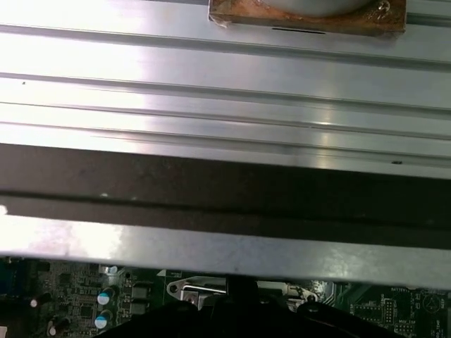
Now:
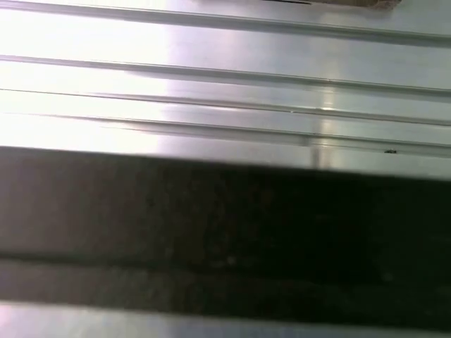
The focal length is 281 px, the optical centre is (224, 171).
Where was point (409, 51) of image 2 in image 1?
[411, 75]
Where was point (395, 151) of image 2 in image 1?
[400, 162]
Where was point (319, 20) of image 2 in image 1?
[333, 48]
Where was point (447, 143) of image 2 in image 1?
[447, 155]
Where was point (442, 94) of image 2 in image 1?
[441, 112]
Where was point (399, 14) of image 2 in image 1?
[402, 43]
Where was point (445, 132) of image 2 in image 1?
[445, 145]
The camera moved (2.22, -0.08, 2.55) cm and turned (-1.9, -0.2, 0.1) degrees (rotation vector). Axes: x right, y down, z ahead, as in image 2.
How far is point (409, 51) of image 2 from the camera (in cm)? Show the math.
Match in image 1: (411, 75)
Lens distortion: small
With the camera's turn undone = (411, 75) rotated by (1.9, 0.2, -0.1) degrees = (415, 64)
Shift in y = 64 - 51 = 13 px
Pixels from centre = 64 - 171 = -107 px
Depth = (focal length * move down - pixels from centre * move ahead) / shift = (281 * (-0.08) - (-107) * 2.55) / 13 = (-22.48 - (-272.85)) / 13 = 250.37 / 13 = 19.3 cm
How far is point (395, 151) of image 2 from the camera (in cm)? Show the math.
Match in image 1: (400, 162)
Lens distortion: small
With the camera's turn undone = (400, 162) rotated by (1.9, 0.2, -0.1) degrees = (402, 152)
Shift in x = 402 - 395 = 7 px, too small to triangulate
Depth ~ 20.0 cm
